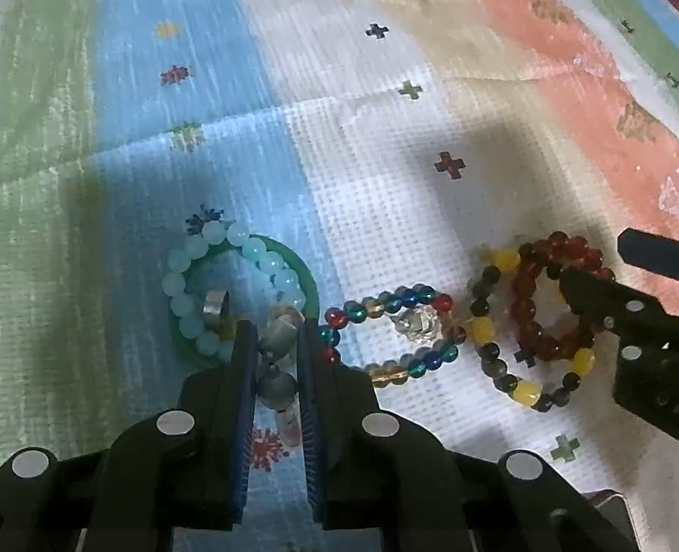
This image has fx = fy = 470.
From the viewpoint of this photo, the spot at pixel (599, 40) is 351 mm away.
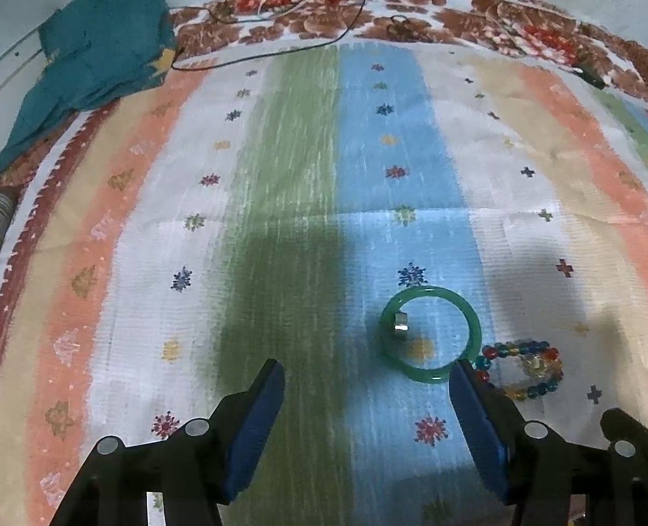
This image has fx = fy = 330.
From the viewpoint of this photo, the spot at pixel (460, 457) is 171 mm away.
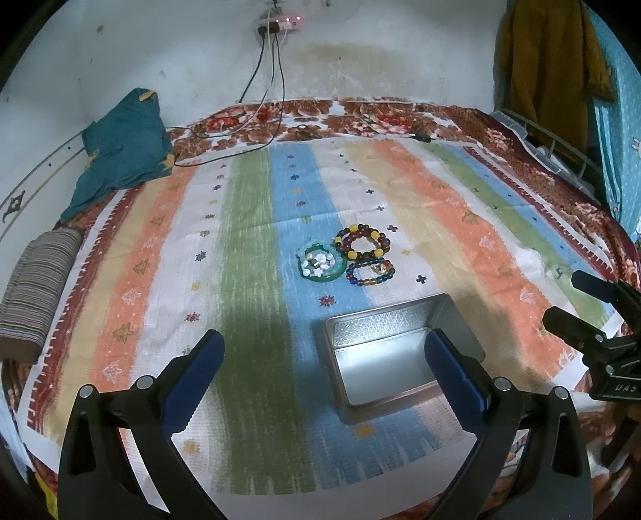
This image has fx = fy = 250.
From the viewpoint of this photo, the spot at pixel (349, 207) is 458 mm away.
